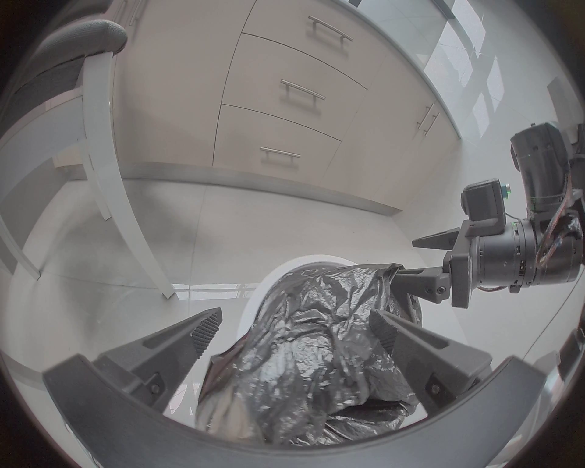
How far is the spot at (423, 262) from me, looking through this camera? Answer in cm. Number only. 87.3
How far off is the spot at (282, 242) from whoever took this picture? Answer in cm. Number only. 55.0
Along the optical axis, what's the offset from the spot at (232, 147) to the spot at (326, 206)? Answer in cm. Number only. 35.9
Is the spot at (269, 170) less than 83 centimeters from the camera? Return a boolean. True
From the viewpoint of this shot, is the spot at (408, 140) under 29 centimeters away? Return a boolean. False
How far is it from the spot at (232, 147) over to the spot at (282, 242)? Answer in cm. Number only. 37.6
Can you measure the spot at (408, 140) to the spot at (156, 208)? Answer in cm. Number only. 110.6
How much distance separates the camera from the spot at (156, 208)? Answer in cm. Number only. 43.9
